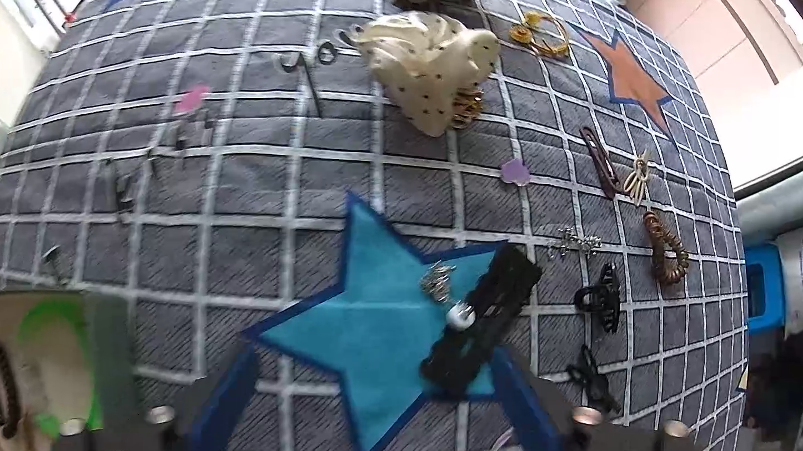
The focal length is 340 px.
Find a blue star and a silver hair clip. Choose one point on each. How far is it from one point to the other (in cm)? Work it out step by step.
Blue star: at (368, 330), depth ~ 15.9 cm
Silver hair clip: at (436, 280), depth ~ 16.7 cm
Offset across the image ~ 4.0 cm
Depth offset = 16.7 - 15.9 = 0.8 cm
Straight-line distance = sqrt(offset across the image**2 + depth offset**2) = sqrt(4.0**2 + 0.8**2) = 4.1 cm
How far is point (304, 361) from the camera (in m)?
0.152
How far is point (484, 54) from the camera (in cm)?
15.5
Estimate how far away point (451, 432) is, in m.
0.153
